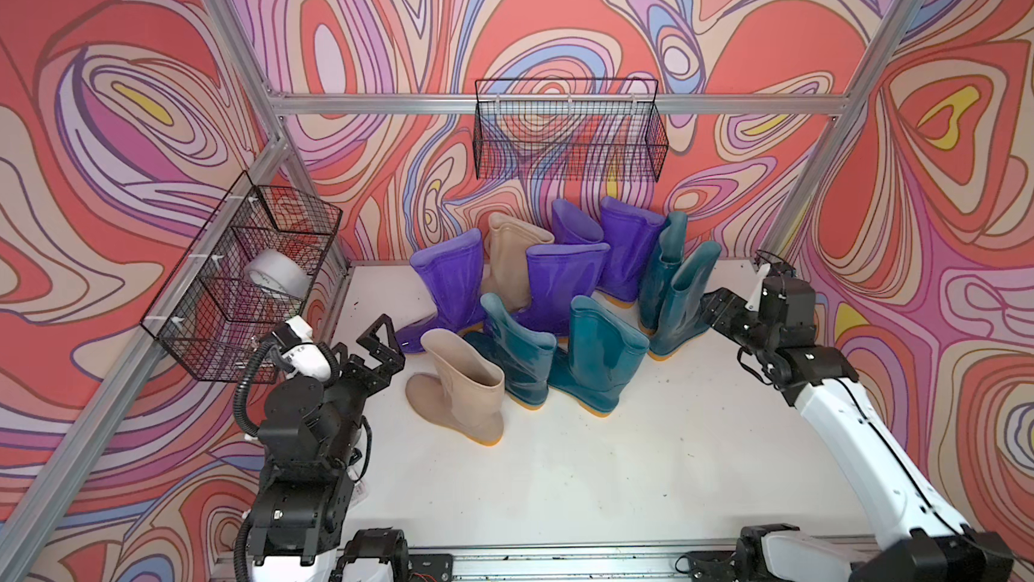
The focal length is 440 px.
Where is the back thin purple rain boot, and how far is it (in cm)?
(571, 223), 98.2 cm
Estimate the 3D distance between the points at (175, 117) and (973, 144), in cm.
122.4
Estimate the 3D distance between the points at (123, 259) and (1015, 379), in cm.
123.1
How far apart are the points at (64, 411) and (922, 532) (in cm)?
93.9
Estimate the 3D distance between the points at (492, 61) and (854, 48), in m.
0.694
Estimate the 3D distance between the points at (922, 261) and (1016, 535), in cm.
42.0
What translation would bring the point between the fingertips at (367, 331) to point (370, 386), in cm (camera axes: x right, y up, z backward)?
3.1, -6.7, 7.1
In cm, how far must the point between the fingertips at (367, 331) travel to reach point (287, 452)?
23.1
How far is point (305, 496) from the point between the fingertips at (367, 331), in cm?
25.0
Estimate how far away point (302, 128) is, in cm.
96.2
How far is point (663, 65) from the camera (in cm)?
88.3
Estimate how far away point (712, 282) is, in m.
0.939
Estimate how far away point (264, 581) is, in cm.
41.5
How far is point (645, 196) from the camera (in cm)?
111.9
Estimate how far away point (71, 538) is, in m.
0.529
